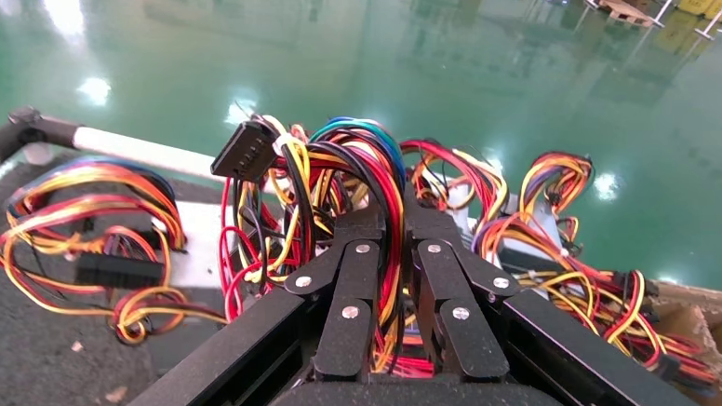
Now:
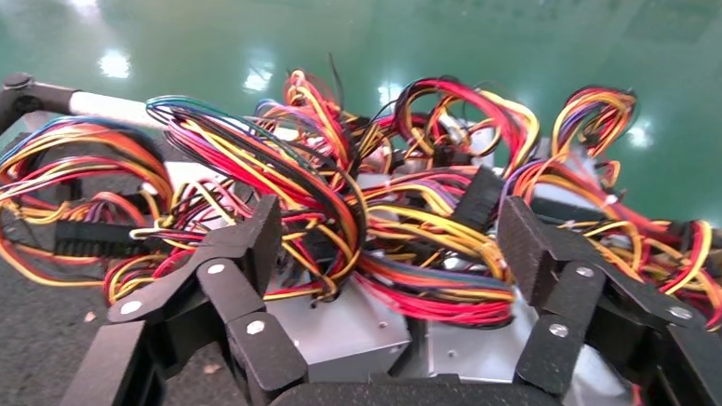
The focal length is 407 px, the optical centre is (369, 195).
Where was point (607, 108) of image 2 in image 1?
[567, 171]
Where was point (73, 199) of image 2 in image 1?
[84, 231]
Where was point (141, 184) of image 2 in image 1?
[152, 221]
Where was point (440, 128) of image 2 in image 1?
[421, 183]
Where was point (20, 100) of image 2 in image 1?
[25, 132]
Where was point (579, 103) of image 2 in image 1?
[542, 167]
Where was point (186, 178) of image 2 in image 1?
[192, 217]
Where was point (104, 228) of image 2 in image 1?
[121, 261]
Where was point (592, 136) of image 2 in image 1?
[554, 195]
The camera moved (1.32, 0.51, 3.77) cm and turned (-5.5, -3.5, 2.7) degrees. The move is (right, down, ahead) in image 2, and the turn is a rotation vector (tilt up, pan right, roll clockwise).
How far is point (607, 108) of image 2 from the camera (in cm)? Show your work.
Match in image 1: (567, 171)
Lens distortion: small
With the camera's turn undone = (567, 171) rotated by (5.5, 3.5, -2.7) degrees = (599, 120)
Parallax in y = 120 - 108 = 12 px
Pixels from centre = 120 - 195 = -75 px
Depth = (focal length × move down - pixels from centre × move ahead) / parallax = (407 × 0.51 - (-75) × 3.77) / 12 = (207.57 - (-282.75)) / 12 = 490.32 / 12 = 40.9 cm
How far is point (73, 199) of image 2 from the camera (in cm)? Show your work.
Match in image 1: (84, 231)
Lens distortion: small
With the camera's turn undone = (84, 231) rotated by (5.5, 3.5, -2.7) degrees = (122, 203)
Parallax in x = 122 - 73 = 49 px
Pixels from centre = 122 - 369 = -247 px
Depth = (focal length × move right - pixels from centre × move ahead) / parallax = (407 × 1.32 - (-247) × 3.77) / 49 = (537.24 - (-931.19)) / 49 = 1468.43 / 49 = 30.0 cm
